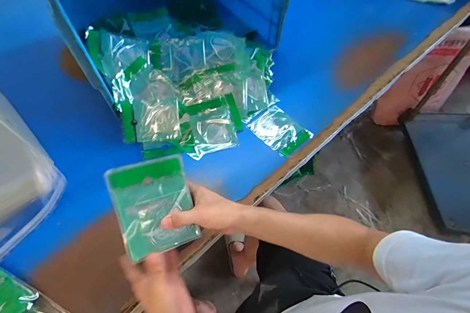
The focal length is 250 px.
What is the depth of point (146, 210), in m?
0.369
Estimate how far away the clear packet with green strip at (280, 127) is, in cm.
63.9
